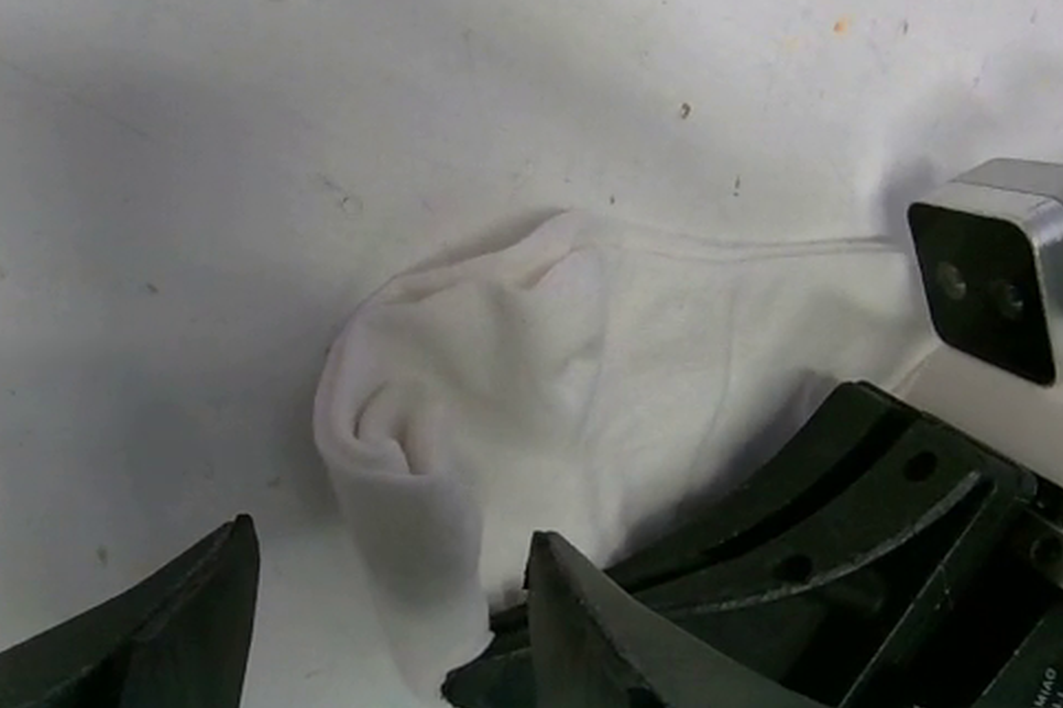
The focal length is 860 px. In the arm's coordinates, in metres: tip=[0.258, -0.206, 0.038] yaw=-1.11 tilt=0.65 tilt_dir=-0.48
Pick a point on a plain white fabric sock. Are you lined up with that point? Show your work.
Plain white fabric sock: pixel (577, 383)
Going straight down, the gripper lands at: (324, 475)
Offset right in the picture ≈ 0.060 m
Offset up in the picture ≈ 0.007 m
Picture right, in the arm's axes = (cos(yaw), sin(yaw)) = (cos(-1.11), sin(-1.11)) = (0.445, -0.896)
Picture up, in the arm's axes = (-sin(yaw), cos(yaw)) = (0.896, 0.445)
Move = offset right · picture right + offset up · picture up = 0.060 · (0.445, -0.896) + 0.007 · (0.896, 0.445) = (0.033, -0.051) m
New position = tip + move = (0.258, -0.206) + (0.033, -0.051) = (0.291, -0.257) m
Length of the move = √(0.033² + (-0.051)²) = 0.061 m
Lined up (within 0.02 m)? 0.061 ≥ 0.02, so no
